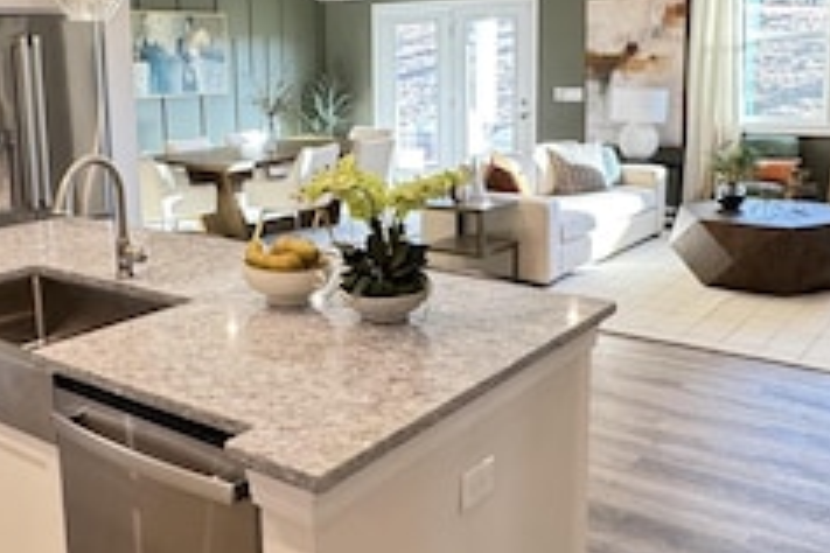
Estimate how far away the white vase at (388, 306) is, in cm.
210.5
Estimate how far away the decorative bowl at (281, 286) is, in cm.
226.0
